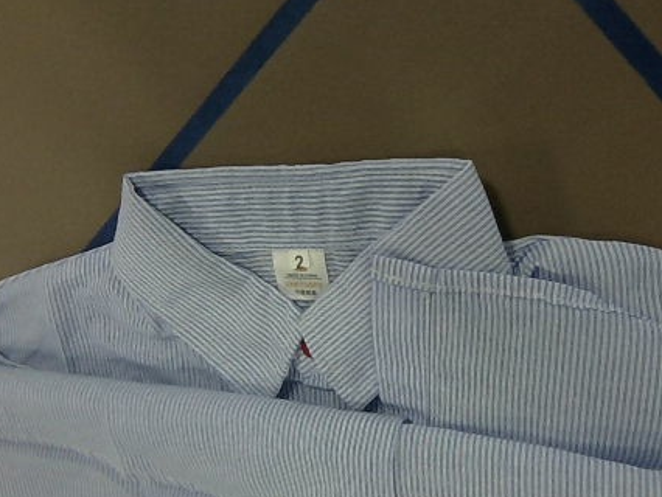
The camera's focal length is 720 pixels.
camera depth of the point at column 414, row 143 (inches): 11.4
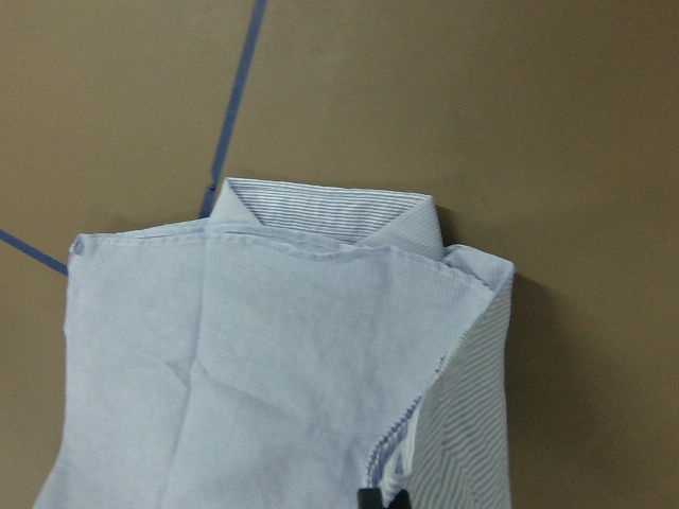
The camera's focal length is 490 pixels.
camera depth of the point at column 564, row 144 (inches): 11.8
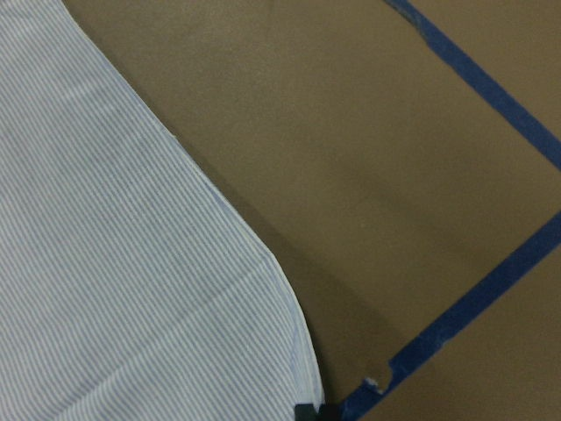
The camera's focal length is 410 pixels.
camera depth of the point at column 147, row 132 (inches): 8.2
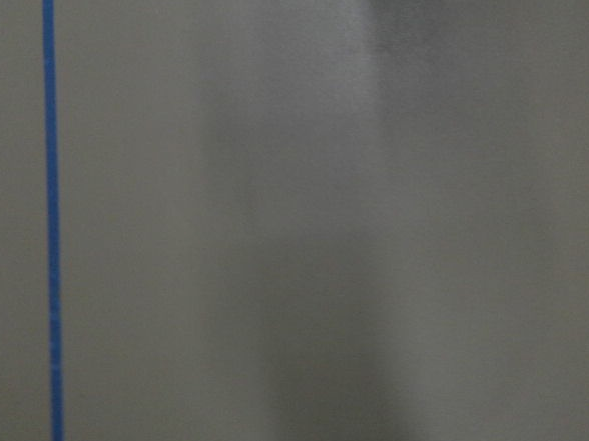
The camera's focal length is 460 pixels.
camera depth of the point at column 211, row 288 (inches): 13.2
